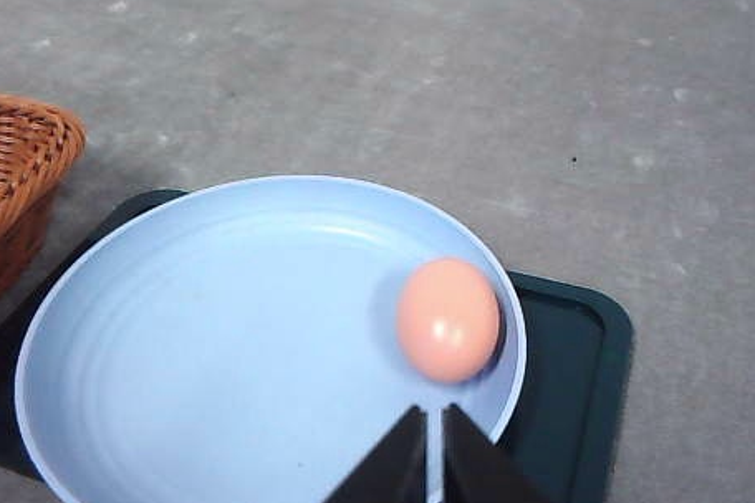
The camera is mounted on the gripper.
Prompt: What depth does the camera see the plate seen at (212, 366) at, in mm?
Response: Close to 319 millimetres.

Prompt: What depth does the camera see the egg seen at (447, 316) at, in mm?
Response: Close to 295 millimetres.

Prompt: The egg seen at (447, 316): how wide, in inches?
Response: 1.6 inches or so.

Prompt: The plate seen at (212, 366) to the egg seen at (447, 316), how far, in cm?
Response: Just about 10.5 centimetres.

